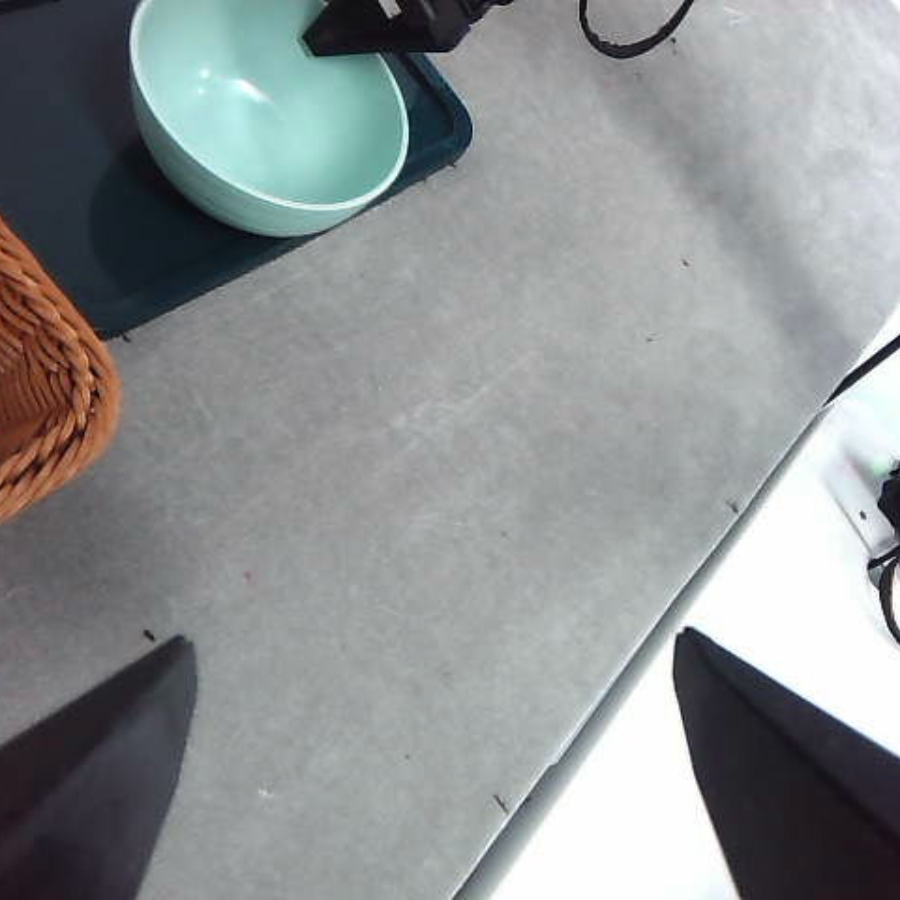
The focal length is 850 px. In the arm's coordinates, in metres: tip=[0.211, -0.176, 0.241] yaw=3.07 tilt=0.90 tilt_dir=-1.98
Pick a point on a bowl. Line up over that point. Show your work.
Bowl: pixel (270, 117)
Spot straight below the gripper: (198, 798)
Gap right in the image ≈ -0.007 m (measured in the arm's xy plane; from this camera angle, the point appears right of the landing spot)
Gap up in the image ≈ 0.311 m
Image right, in the arm's axes = (cos(yaw), sin(yaw)) = (cos(3.07), sin(3.07)) = (-0.997, 0.072)
Image up, in the arm's axes = (-sin(yaw), cos(yaw)) = (-0.072, -0.997)
Move = gap right · image right + gap up · image up = -0.007 · (-0.997, 0.072) + 0.311 · (-0.072, -0.997) = (-0.015, -0.311) m
New position = tip + move = (0.211, -0.176) + (-0.015, -0.311) = (0.196, -0.487) m
Distance to move = √((-0.015)² + (-0.311)²) = 0.311 m
Already lined up (within 0.02 m)? 0.311 ≥ 0.02, so no
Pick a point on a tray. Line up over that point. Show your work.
Tray: pixel (14, 152)
Spot straight below the gripper: (198, 798)
Gap right in the image ≈ -0.110 m
Gap up in the image ≈ 0.243 m
Image right, in the arm's axes = (cos(yaw), sin(yaw)) = (cos(3.07), sin(3.07)) = (-0.997, 0.072)
Image up, in the arm's axes = (-sin(yaw), cos(yaw)) = (-0.072, -0.997)
Move = gap right · image right + gap up · image up = -0.110 · (-0.997, 0.072) + 0.243 · (-0.072, -0.997) = (0.092, -0.250) m
New position = tip + move = (0.211, -0.176) + (0.092, -0.250) = (0.303, -0.426) m
Distance to move = √(0.092² + (-0.250)²) = 0.266 m
Already lined up (within 0.02 m)? 0.266 ≥ 0.02, so no
